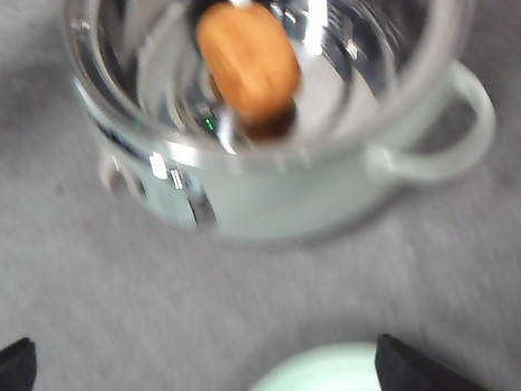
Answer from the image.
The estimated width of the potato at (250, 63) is 5.5 centimeters.
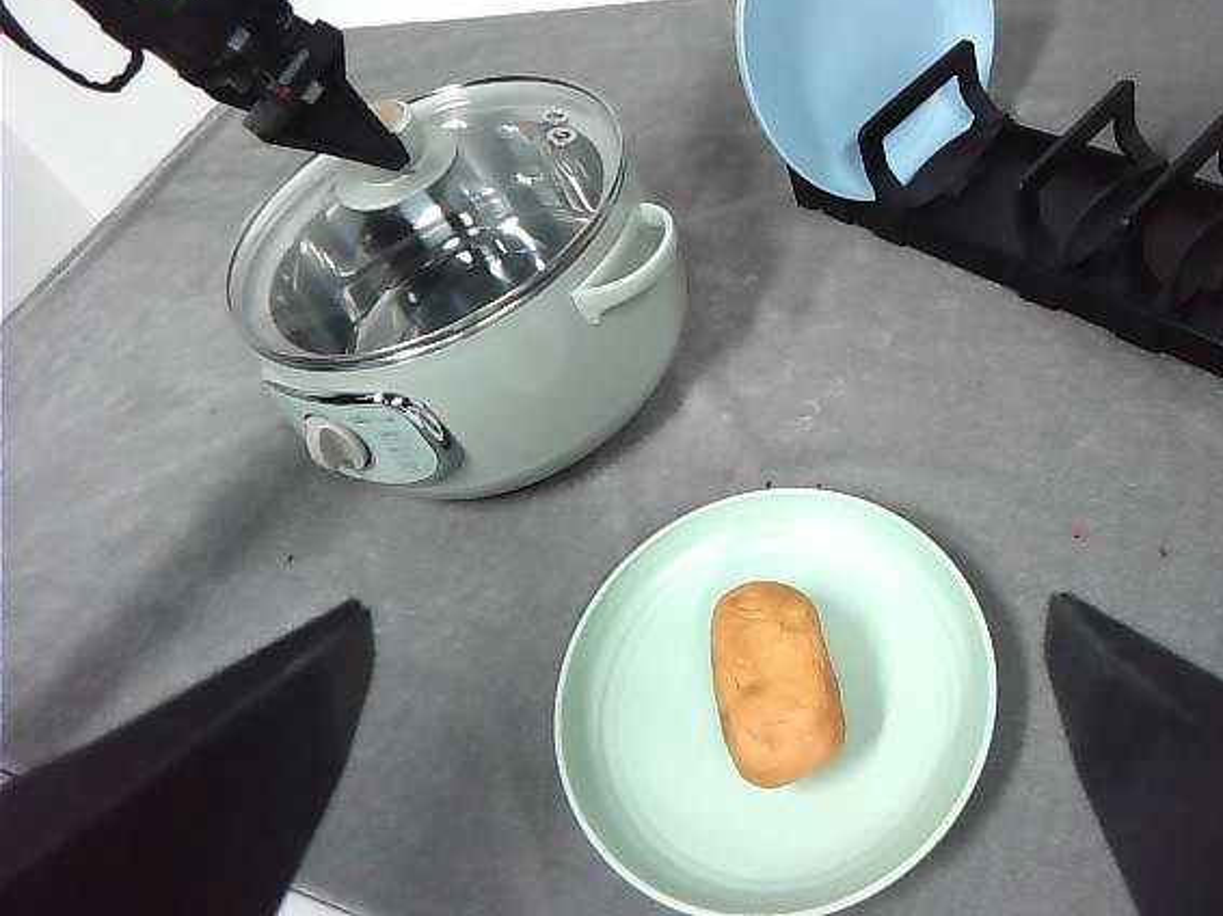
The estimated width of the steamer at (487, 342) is 21.9 centimeters.
